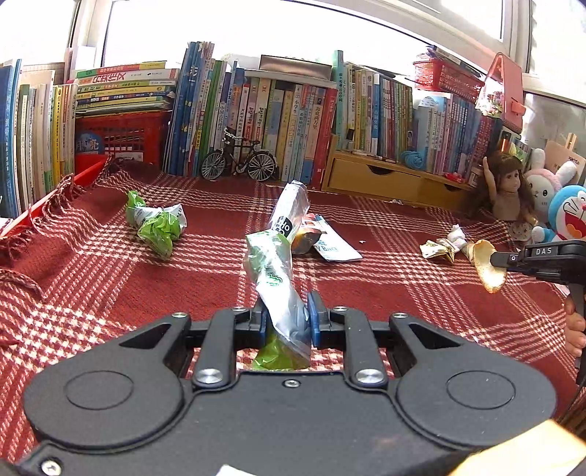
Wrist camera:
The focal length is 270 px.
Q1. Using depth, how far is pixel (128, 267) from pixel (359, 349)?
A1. 26.7 centimeters.

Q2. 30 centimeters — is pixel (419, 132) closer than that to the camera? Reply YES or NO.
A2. NO.

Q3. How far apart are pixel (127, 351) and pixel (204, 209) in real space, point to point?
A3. 36.9 centimeters.

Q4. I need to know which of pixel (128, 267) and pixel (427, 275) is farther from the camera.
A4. Pixel (427, 275).

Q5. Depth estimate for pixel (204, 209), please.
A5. 41.4 centimeters.

